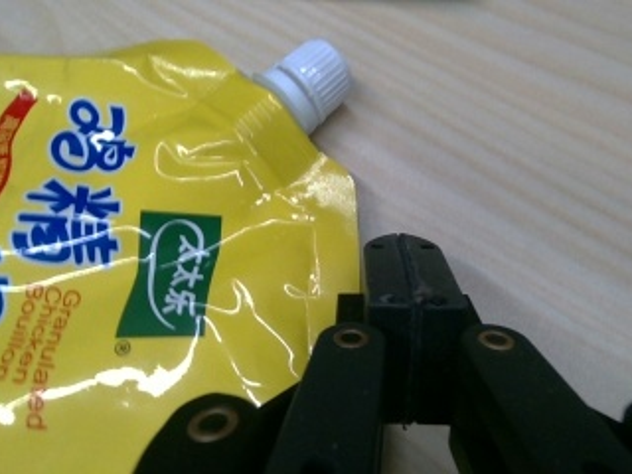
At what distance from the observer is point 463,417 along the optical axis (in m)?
0.067

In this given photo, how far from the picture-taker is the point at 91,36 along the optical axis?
0.154 m

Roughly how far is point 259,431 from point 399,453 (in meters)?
0.043

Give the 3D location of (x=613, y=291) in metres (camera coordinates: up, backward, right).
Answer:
(-0.015, -0.109, 0.081)

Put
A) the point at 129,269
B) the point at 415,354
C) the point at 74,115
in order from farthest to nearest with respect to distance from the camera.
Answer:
the point at 74,115 > the point at 129,269 > the point at 415,354

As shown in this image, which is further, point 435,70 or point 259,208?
point 435,70

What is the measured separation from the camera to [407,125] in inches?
5.17

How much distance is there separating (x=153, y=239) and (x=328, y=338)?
0.048 metres

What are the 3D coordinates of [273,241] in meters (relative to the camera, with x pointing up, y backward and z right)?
(-0.001, -0.096, -0.009)

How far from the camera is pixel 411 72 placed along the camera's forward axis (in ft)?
0.451

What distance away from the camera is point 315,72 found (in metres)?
0.124

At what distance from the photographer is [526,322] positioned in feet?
0.359

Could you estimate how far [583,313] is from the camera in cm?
10.8

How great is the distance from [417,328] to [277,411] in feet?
0.085

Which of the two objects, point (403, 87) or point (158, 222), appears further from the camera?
point (403, 87)

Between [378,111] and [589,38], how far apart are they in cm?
7.8

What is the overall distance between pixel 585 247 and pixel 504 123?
1.75 inches

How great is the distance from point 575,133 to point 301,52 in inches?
3.43

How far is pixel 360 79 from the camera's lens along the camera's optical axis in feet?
0.453

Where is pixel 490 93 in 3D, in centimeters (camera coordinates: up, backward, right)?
(4.6, -13.2, 5.6)

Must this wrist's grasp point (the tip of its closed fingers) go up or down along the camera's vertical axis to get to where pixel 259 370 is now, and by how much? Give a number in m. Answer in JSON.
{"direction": "down", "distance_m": 0.021}

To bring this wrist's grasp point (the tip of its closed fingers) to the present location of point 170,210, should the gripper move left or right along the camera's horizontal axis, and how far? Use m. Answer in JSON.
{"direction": "left", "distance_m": 0.050}

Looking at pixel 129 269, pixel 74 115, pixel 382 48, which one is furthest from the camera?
pixel 382 48

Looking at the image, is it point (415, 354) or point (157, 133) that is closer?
point (415, 354)

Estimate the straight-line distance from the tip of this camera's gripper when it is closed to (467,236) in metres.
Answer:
0.026

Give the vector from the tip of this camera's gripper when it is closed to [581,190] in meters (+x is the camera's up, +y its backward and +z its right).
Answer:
(0.020, -0.008, 0.059)

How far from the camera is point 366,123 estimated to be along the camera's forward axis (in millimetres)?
133
